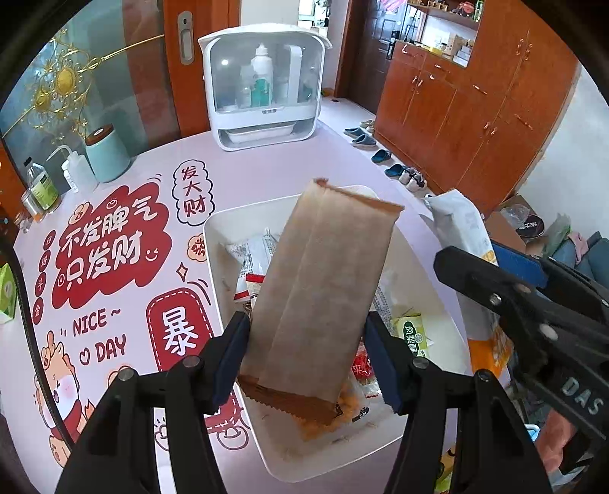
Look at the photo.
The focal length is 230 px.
Q1. Say the depth of the point at (376, 100).
A1. Estimated at 2.23 m.

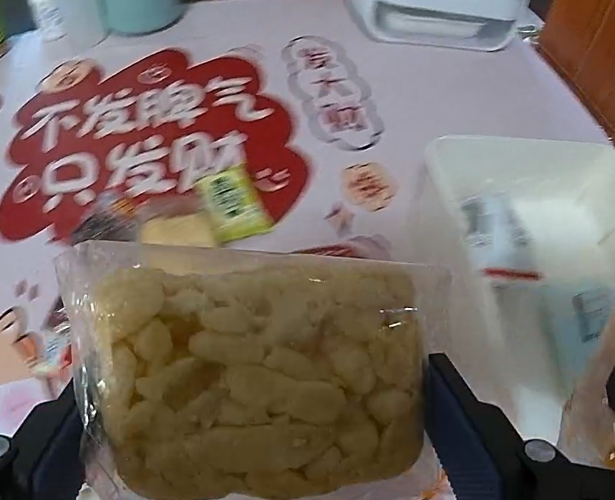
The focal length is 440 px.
Q2. Say the depth of the point at (485, 246).
A2. Estimated at 0.33 m.

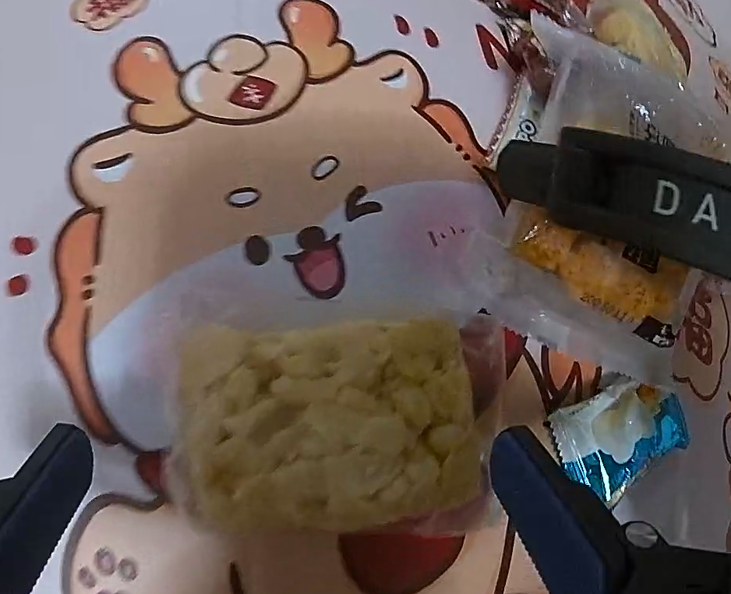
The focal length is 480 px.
Q3. Say the depth of the point at (233, 456).
A3. Estimated at 0.11 m.

